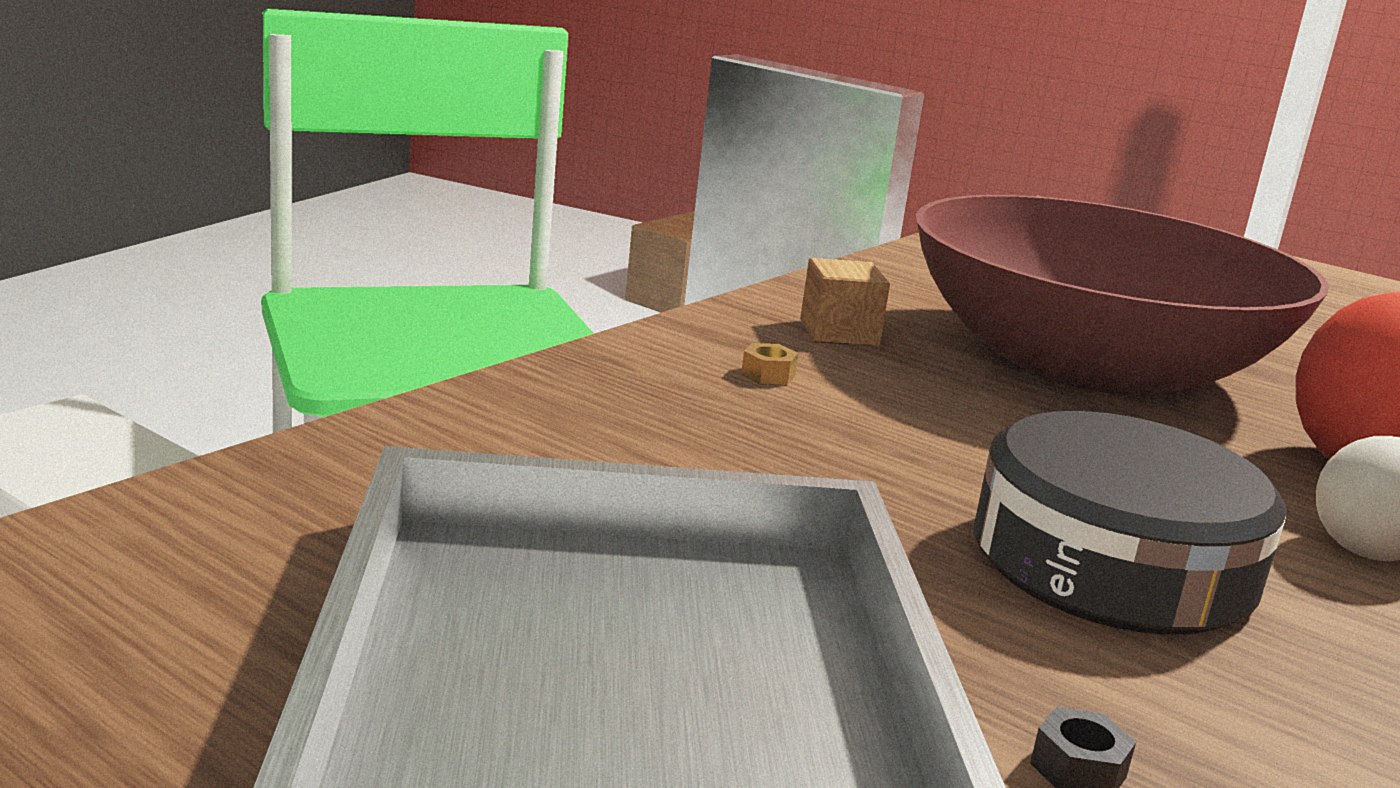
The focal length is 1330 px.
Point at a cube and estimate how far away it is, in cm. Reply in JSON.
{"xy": [844, 302], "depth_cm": 56.6}
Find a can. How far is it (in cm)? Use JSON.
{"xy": [1128, 521], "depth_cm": 35.8}
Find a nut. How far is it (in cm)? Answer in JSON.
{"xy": [1082, 750], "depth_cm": 29.7}
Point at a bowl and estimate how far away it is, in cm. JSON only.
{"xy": [1119, 263], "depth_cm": 64.0}
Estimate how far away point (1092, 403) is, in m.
0.539
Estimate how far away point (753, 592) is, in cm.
36.1
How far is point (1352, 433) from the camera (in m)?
0.469
